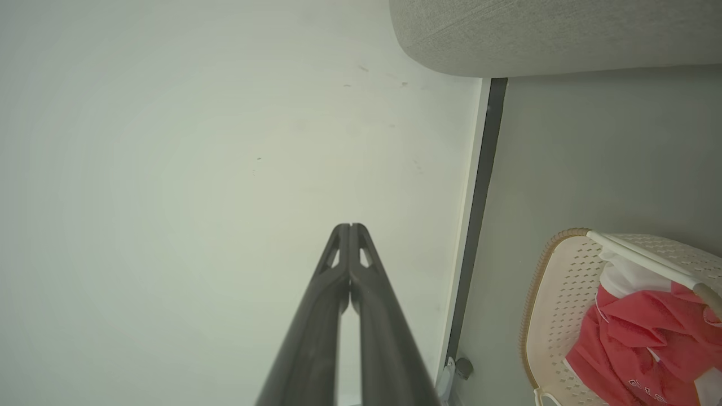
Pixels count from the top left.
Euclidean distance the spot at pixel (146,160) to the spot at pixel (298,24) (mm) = 428
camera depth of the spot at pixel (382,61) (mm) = 568
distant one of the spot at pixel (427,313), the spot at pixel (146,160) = spot at pixel (427,313)
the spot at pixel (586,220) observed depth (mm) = 445
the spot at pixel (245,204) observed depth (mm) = 655
